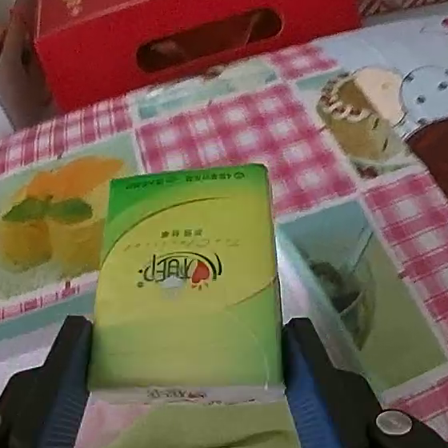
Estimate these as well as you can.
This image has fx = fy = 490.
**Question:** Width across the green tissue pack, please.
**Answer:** About 4.5 cm

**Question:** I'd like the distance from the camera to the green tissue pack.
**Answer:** About 11.8 cm

